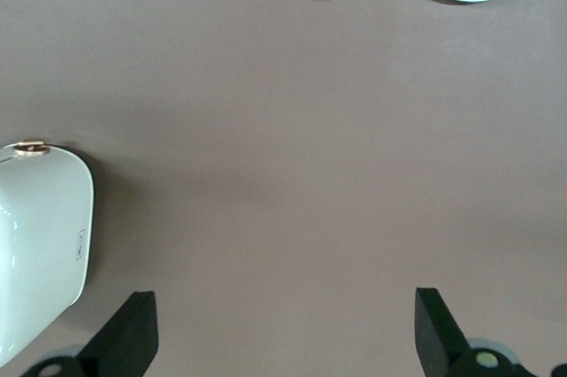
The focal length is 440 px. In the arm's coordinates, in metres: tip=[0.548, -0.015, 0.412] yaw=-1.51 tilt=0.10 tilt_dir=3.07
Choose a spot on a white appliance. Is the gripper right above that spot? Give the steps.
White appliance: pixel (23, 196)
Where the gripper would land: (312, 120)
Offset right in the image ≈ -0.303 m
Offset up in the image ≈ -0.051 m
Image right, in the arm's axes = (cos(yaw), sin(yaw)) = (cos(-1.51), sin(-1.51)) = (0.061, -0.998)
Image up, in the arm's axes = (-sin(yaw), cos(yaw)) = (0.998, 0.061)
Move = offset right × image right + offset up × image up = -0.303 × (0.061, -0.998) + (-0.051) × (0.998, 0.061) = (-0.069, 0.299) m
Goal = tip + move = (0.548, -0.015) + (-0.069, 0.299) = (0.479, 0.284) m
Distance to move = √((-0.069)² + 0.299²) = 0.307 m
Lined up (within 0.02 m)? 0.307 ≥ 0.02, so no
